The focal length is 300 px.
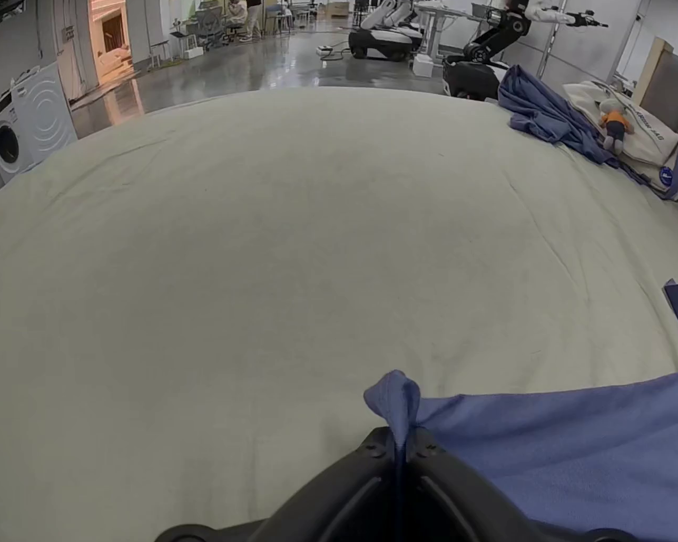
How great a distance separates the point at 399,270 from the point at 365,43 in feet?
11.982

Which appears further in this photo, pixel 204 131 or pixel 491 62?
pixel 491 62

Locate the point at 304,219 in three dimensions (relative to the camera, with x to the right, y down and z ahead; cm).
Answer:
(-3.0, -4.4, 25.7)

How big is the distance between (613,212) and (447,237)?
0.293 meters

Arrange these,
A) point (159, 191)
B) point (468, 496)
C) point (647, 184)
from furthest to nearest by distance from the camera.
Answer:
point (647, 184), point (159, 191), point (468, 496)

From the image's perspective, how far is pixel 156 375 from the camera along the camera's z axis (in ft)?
0.544

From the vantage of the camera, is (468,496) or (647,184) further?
(647,184)

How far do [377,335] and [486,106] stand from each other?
1.996ft

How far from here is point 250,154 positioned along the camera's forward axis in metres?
0.345

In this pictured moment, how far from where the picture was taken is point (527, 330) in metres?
0.176

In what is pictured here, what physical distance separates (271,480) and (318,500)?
0.278ft

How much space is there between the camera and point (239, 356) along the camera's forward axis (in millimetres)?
174

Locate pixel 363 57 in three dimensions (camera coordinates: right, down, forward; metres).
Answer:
(0.160, -2.492, 2.943)

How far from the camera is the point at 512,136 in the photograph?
1.387ft

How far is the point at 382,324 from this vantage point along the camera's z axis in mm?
186

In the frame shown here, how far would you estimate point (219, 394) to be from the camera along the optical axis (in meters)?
0.158

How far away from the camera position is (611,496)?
0.276 ft

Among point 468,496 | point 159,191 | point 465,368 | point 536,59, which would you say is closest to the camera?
point 468,496

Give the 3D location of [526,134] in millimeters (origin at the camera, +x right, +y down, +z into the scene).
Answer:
(328, -264, 441)

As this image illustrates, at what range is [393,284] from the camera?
20.7 centimetres

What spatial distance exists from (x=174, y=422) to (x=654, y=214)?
0.667m

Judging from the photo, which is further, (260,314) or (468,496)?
(260,314)

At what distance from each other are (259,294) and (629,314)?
31.4cm
